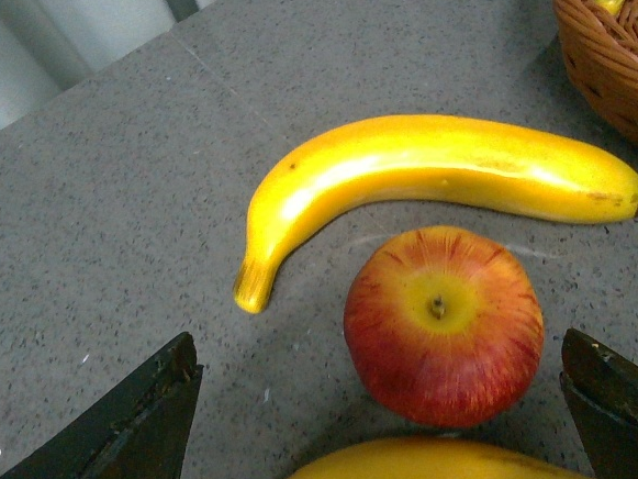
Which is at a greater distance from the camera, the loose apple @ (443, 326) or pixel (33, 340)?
pixel (33, 340)
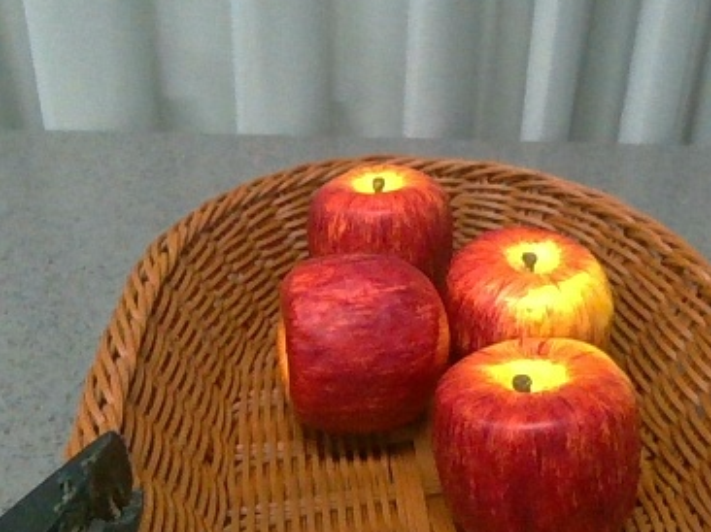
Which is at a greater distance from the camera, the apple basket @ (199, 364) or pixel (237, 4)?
pixel (237, 4)
